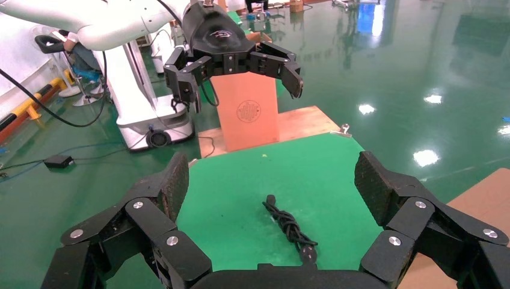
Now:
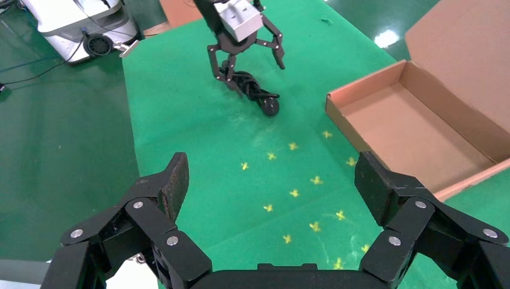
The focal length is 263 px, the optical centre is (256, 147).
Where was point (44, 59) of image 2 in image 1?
[111, 143]
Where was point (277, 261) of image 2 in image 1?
out of view
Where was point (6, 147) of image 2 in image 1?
[53, 217]
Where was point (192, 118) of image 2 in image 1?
[230, 248]
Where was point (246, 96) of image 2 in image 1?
[284, 235]
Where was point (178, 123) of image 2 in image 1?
[217, 250]
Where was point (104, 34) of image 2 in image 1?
[166, 130]
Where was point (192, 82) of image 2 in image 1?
[236, 209]
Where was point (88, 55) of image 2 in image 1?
[147, 145]
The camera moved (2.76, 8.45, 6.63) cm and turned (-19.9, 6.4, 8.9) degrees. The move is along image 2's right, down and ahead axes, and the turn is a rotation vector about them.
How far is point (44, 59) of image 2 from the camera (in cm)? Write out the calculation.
In image 1: (111, 143)
Lens distortion: small
Corrected for the turn = (111, 143) rotated by (19.9, -6.4, -8.9) degrees = (54, 73)
Shift in y = 73 - 59 = 14 px
Pixels from centre = 73 - 147 = -74 px
Depth = (focal length * move down - pixels from centre * move ahead) / shift = (263 * 8.45 - (-74) * 6.63) / 14 = (2222.35 - (-490.62)) / 14 = 2712.97 / 14 = 193.8 cm
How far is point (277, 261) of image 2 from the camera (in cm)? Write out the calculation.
In image 1: out of view, so can't triangulate
Depth by eye: about 36.4 cm
